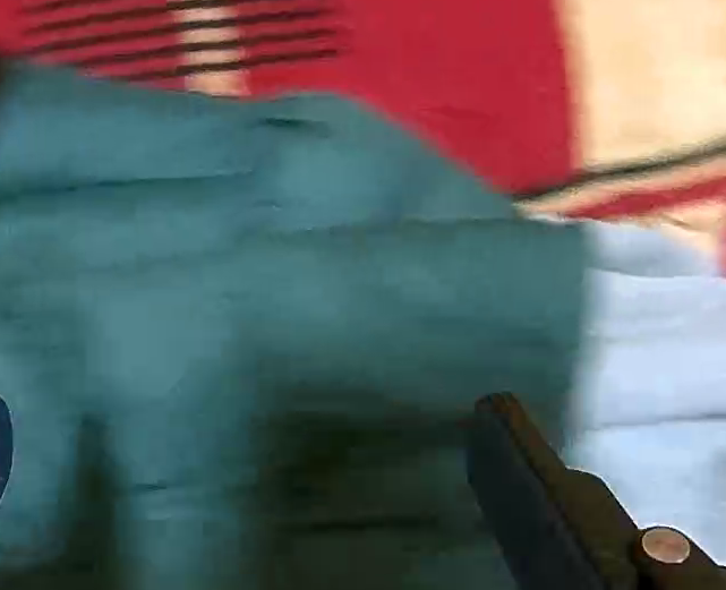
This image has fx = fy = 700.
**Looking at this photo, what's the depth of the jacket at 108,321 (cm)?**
17.3 centimeters

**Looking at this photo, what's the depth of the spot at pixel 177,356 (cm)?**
17.5 centimeters

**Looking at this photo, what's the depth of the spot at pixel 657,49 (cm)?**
24.3 centimeters

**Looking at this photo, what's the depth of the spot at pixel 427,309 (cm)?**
18.7 centimeters

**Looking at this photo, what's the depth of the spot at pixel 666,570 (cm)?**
7.5 centimeters

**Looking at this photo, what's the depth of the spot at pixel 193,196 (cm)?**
19.0 centimeters

